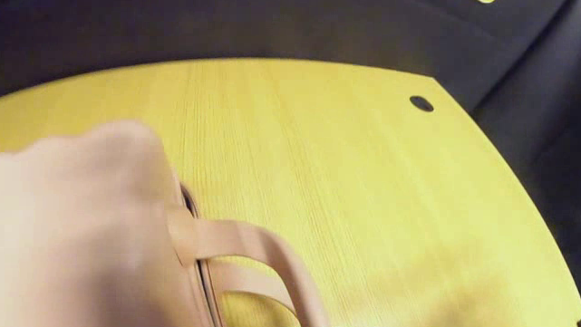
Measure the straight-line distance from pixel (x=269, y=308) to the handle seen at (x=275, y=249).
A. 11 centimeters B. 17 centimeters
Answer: A
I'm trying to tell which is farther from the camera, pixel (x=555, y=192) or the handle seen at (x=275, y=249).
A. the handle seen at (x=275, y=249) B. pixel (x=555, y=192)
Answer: B
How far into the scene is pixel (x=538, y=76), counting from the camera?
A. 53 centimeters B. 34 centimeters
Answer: B
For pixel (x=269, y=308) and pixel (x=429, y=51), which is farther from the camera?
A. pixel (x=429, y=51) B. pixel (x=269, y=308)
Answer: A
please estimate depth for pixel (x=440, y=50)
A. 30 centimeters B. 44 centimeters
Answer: B
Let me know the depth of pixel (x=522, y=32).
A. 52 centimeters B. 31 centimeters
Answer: B
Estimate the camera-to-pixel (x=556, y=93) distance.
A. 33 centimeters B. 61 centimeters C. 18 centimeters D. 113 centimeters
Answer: A
